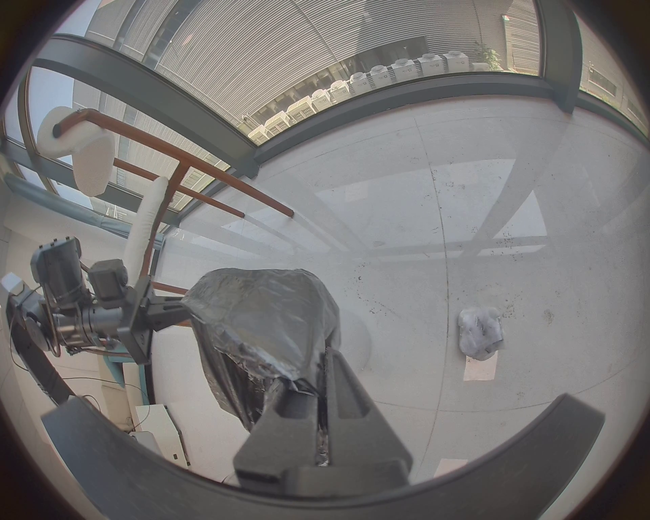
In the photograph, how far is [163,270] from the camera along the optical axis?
1587 millimetres

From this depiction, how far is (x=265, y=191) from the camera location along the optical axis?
0.760 metres

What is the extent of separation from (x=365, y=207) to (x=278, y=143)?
0.576m

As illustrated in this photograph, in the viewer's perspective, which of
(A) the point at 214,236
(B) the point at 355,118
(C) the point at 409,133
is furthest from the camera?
(A) the point at 214,236

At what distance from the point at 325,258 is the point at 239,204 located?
655mm

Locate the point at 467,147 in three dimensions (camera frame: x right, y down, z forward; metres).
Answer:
(0.401, -0.321, 0.348)

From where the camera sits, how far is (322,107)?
23.54 inches

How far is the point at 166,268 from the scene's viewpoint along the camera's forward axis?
5.009 ft

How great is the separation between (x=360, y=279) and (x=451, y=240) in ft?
0.788

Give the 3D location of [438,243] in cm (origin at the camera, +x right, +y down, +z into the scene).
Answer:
(26.6, -4.4, 36.1)

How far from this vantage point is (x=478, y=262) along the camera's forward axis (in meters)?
0.305

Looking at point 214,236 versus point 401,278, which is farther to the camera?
point 214,236

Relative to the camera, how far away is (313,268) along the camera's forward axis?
1.719 ft

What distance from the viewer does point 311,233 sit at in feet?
1.826

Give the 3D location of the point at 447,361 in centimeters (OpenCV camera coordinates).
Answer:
(26.4, 21.4, 29.6)

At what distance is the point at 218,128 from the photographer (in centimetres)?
62.5

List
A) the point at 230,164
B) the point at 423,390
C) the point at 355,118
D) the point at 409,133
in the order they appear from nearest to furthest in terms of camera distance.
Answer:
the point at 423,390 → the point at 409,133 → the point at 355,118 → the point at 230,164

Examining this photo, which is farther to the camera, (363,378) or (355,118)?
(355,118)

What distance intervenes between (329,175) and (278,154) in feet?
1.311

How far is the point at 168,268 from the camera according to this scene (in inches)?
57.27

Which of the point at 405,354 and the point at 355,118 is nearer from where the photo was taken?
the point at 405,354

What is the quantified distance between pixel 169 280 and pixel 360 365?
6.152 ft

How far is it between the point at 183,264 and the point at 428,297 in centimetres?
158.2
